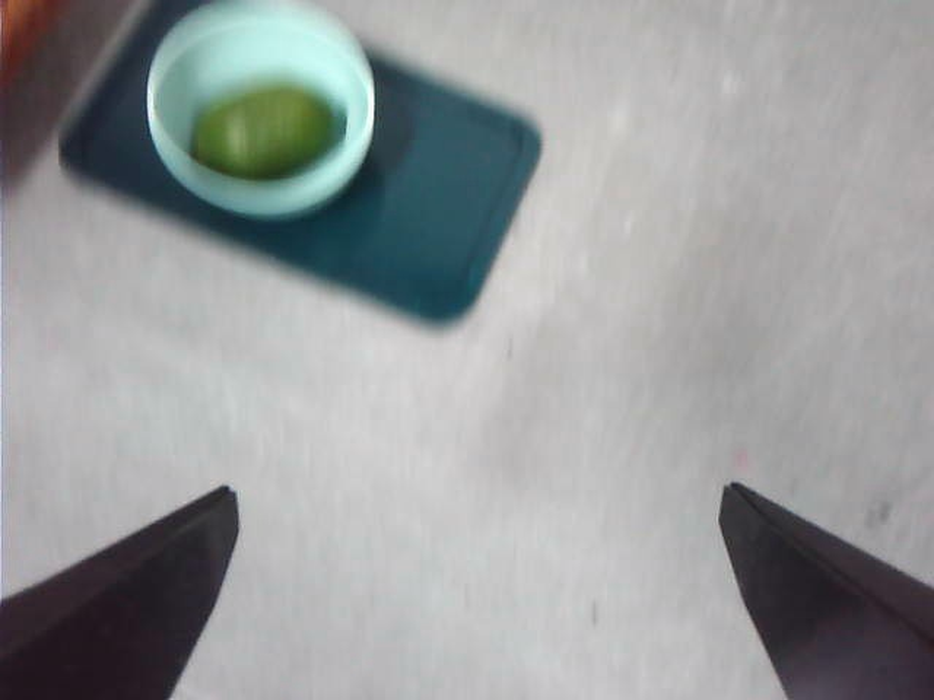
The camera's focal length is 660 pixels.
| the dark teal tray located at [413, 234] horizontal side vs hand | left |
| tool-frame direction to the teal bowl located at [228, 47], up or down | up |
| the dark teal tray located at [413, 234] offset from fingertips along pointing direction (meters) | 0.310 |
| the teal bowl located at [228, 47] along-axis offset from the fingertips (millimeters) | 306 |
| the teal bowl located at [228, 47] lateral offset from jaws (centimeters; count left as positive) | 14.2 |
